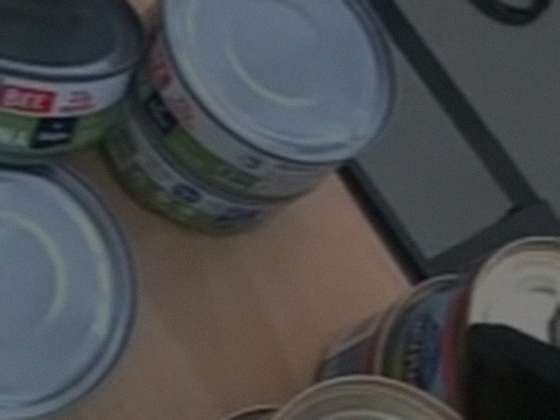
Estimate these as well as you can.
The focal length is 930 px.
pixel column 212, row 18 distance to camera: 292 mm
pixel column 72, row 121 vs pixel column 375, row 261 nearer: Pixel column 72, row 121
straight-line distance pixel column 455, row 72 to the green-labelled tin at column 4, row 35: 1626 mm
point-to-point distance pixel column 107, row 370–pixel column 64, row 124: 72 mm
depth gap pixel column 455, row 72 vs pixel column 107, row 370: 1558 mm
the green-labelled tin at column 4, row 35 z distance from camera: 256 mm
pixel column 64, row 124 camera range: 264 mm
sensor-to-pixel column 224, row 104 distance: 281 mm
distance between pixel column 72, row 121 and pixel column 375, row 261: 148 mm
